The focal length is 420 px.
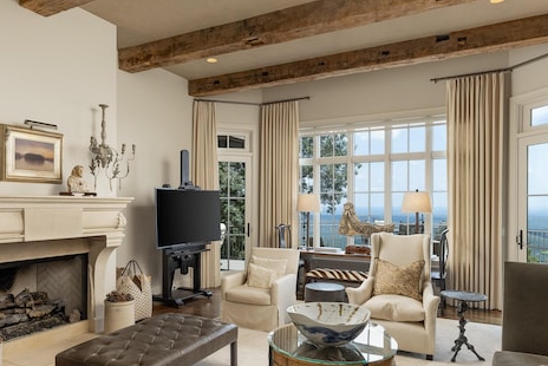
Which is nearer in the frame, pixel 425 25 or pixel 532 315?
pixel 532 315

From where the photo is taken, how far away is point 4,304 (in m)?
3.57

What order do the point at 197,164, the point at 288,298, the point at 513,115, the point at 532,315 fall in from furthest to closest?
the point at 197,164 > the point at 513,115 > the point at 288,298 > the point at 532,315

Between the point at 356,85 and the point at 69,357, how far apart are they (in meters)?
5.12

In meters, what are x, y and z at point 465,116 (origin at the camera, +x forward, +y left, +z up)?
(5.33, -2.39, 0.82)

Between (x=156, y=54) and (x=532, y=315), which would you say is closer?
(x=532, y=315)

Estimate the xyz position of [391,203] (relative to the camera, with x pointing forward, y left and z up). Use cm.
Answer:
(604, -168, -30)

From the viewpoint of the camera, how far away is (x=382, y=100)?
6009 millimetres

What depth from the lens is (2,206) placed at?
308 centimetres

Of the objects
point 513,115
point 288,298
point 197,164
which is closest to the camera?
point 288,298

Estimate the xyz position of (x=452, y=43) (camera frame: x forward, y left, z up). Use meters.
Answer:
(4.64, -1.92, 1.50)

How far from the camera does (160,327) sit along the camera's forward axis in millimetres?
2964

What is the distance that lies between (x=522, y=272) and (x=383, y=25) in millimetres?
2938

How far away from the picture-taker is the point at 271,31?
4.11 meters

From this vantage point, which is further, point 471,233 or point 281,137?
point 281,137

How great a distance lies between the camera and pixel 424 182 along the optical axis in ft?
19.1

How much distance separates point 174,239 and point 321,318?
125 inches

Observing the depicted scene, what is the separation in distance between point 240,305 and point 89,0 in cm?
304

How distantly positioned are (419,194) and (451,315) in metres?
1.47

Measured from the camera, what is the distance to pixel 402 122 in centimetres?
598

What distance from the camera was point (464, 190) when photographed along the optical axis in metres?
5.30

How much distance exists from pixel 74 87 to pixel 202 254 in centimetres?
313

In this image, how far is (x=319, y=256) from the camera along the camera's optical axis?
5746mm
